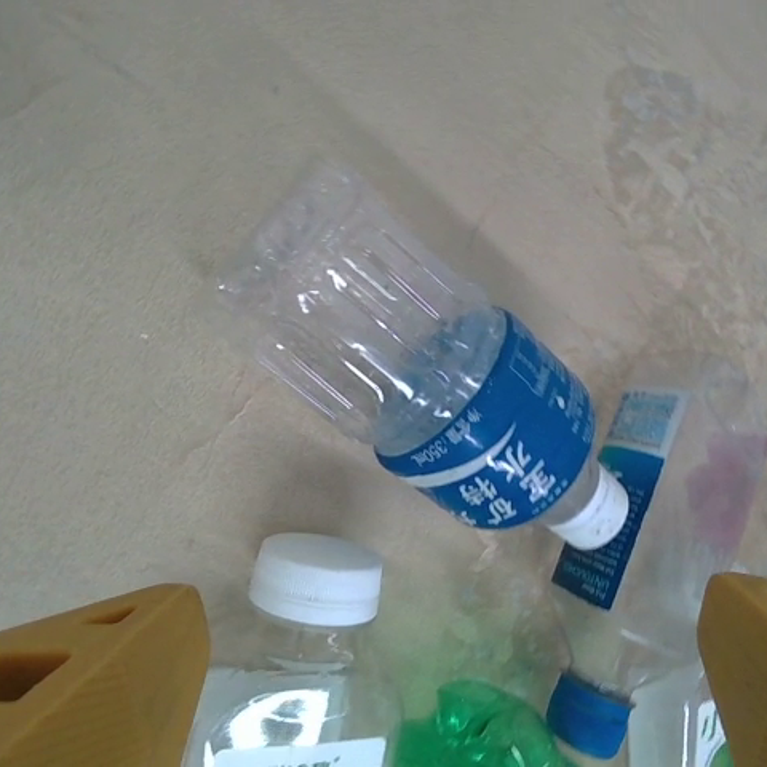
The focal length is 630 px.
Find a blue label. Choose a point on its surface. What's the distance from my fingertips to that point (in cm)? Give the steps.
Where the fingertips would meet: at (447, 606), depth ≈ 9.4 cm
Blue label: at (504, 462), depth ≈ 18.4 cm
Ahead = object depth − fingertip depth = 18.4 − 9.4 = 9.0 cm
Right of the fingertips ≈ 1.7 cm
Down from the fingertips ≈ -1.0 cm
Total distance = √(ahead² + right² + down²) = √(9.0² + 1.7² + (-1.0)²) = 9.2 cm
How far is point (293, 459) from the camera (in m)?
0.22
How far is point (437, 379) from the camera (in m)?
0.17
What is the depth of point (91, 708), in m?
0.07
